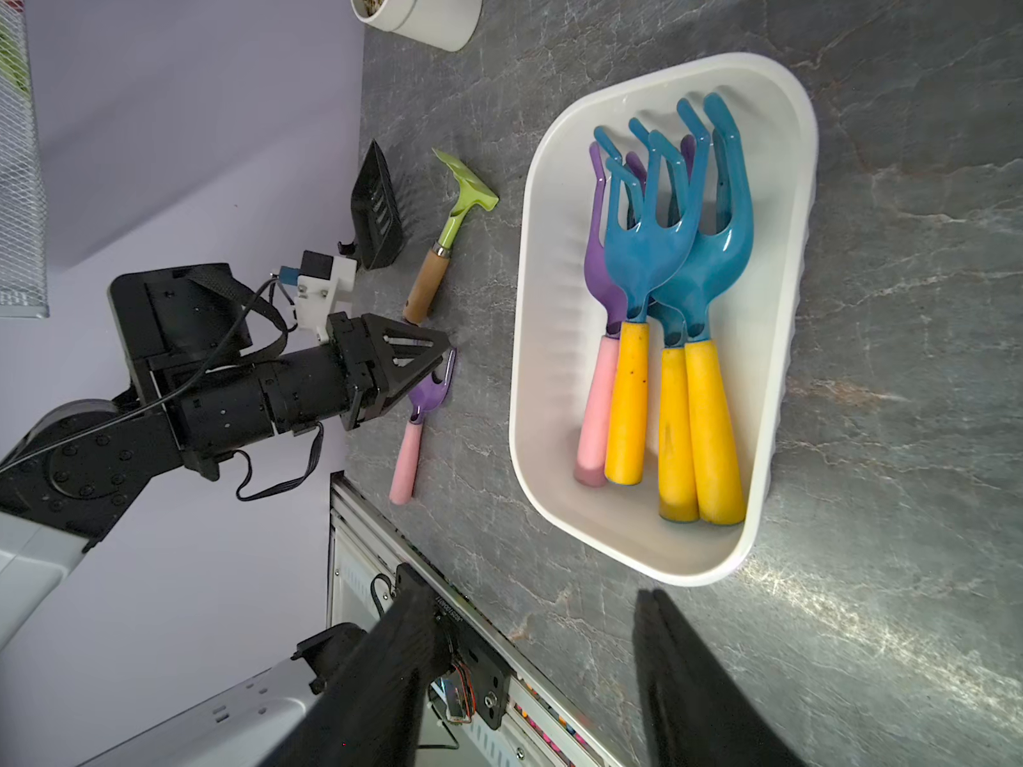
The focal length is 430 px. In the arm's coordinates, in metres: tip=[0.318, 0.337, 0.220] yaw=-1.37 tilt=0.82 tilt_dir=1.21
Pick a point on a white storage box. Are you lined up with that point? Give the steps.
White storage box: pixel (688, 555)
Going straight down, the gripper lands at: (774, 451)
Error right in the picture ~ -0.030 m
Error up in the picture ~ -0.051 m
Picture right, in the arm's axes = (cos(yaw), sin(yaw)) = (cos(-1.37), sin(-1.37)) = (0.199, -0.980)
Picture up, in the arm's axes = (-sin(yaw), cos(yaw)) = (0.980, 0.199)
Move = error right * picture right + error up * picture up = -0.030 * (0.199, -0.980) + (-0.051) * (0.980, 0.199) = (-0.056, 0.019) m
Target = tip + move = (0.318, 0.337) + (-0.056, 0.019) = (0.262, 0.356) m
Length of the move = sqrt((-0.056)**2 + 0.019**2) = 0.059 m
Lined up (within 0.02 m)? 0.059 >= 0.02, so no
